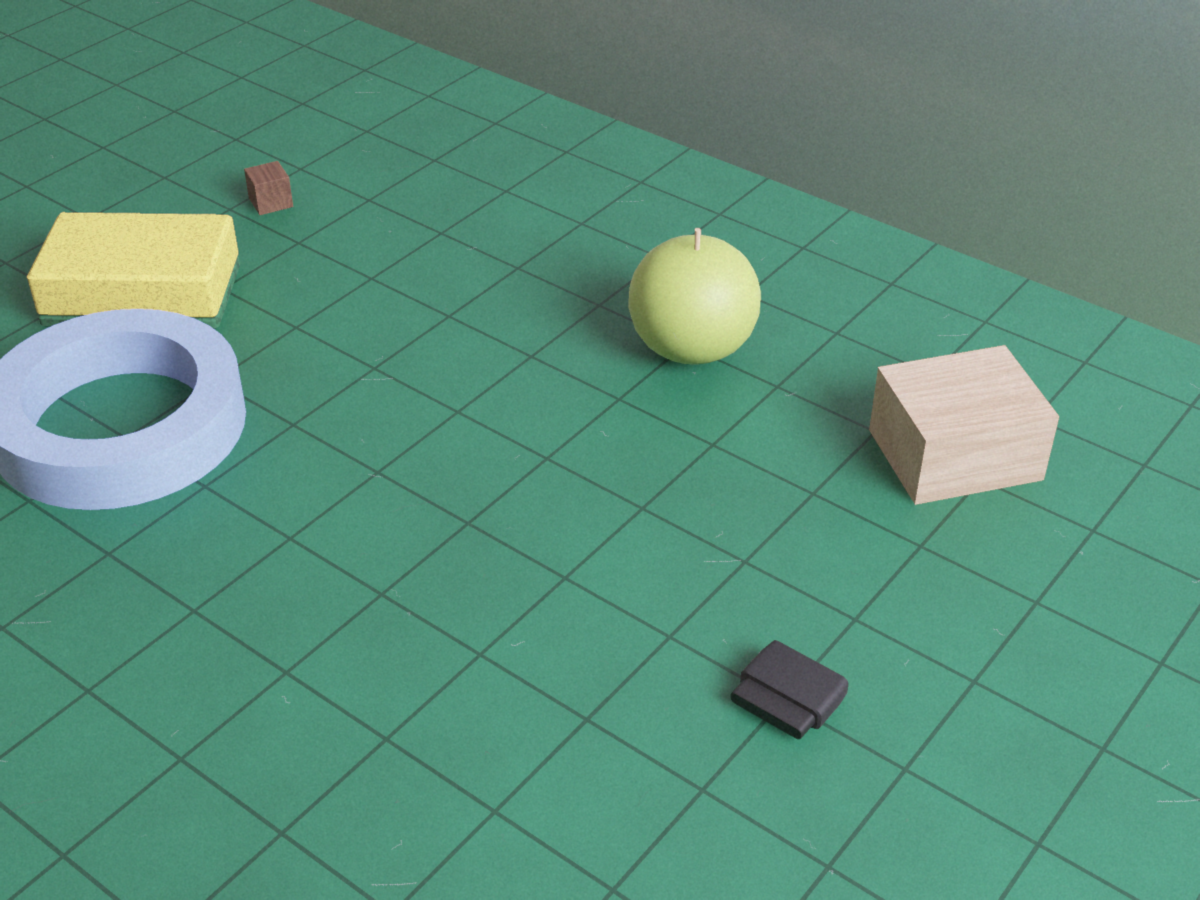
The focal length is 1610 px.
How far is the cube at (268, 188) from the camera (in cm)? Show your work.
True span: about 2.6 cm
Edge pixels: (263, 164), (274, 211)
Apparent span = sqrt((274 - 263)^2 + (211 - 164)^2) = 48 px
Distance from the camera = focal length * true span / apparent span = 1610 * 2.6 / 48 = 87.2 cm
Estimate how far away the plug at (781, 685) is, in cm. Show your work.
True span: about 3.6 cm
Edge pixels: (747, 666), (831, 714)
Apparent span = sqrt((831 - 747)^2 + (714 - 666)^2) = 97 px
Distance from the camera = focal length * true span / apparent span = 1610 * 3.6 / 97 = 59.8 cm
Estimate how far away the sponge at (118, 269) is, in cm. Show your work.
True span: about 9.6 cm
Edge pixels: (31, 268), (237, 272)
Apparent span = sqrt((237 - 31)^2 + (272 - 268)^2) = 206 px
Distance from the camera = focal length * true span / apparent span = 1610 * 9.6 / 206 = 75.0 cm
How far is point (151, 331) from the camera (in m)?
0.73
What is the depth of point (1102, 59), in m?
0.90
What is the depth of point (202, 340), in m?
0.73
